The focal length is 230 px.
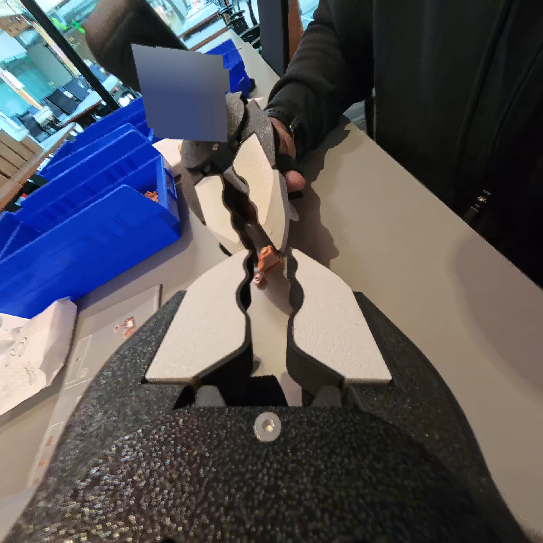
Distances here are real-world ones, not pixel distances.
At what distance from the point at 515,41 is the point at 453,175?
0.279 feet

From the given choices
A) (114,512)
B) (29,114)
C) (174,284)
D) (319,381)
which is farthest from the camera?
(29,114)

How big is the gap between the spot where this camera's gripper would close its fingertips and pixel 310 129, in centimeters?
23.7

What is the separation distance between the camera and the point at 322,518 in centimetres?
3.8

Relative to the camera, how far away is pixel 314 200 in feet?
0.92

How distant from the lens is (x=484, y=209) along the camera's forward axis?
18.3cm

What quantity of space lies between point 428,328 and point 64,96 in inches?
215.28

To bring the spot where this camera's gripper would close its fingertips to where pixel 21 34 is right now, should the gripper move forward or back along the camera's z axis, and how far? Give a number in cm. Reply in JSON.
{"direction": "forward", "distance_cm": 406.7}

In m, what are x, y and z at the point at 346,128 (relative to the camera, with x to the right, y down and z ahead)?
(0.110, -0.211, 0.336)

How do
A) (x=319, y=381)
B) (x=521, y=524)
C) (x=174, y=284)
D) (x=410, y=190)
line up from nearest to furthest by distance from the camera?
(x=319, y=381) → (x=521, y=524) → (x=410, y=190) → (x=174, y=284)

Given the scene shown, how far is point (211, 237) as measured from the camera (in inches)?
12.35

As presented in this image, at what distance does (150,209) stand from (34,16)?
1.41 metres

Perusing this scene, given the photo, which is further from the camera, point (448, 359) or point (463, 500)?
point (448, 359)

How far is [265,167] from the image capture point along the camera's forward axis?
0.529ft

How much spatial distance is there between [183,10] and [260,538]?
6.28 metres

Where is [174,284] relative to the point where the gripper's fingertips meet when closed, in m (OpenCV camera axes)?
(-0.123, 0.027, 0.147)

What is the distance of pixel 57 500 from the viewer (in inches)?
1.66

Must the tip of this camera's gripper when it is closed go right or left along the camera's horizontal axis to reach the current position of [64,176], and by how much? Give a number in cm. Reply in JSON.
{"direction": "left", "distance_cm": 35.9}

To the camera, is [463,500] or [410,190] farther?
[410,190]

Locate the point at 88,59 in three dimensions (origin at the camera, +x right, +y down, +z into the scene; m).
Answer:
(-3.294, -3.802, 4.092)

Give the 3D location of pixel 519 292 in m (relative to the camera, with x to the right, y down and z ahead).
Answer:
(0.167, 0.014, 0.153)

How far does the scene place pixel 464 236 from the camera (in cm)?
18.8

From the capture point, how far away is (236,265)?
0.11 m

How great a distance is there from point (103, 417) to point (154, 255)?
0.33 metres

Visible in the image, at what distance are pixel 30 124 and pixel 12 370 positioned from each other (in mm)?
6110

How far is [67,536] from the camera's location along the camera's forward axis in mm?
36

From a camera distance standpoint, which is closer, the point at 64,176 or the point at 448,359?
the point at 448,359
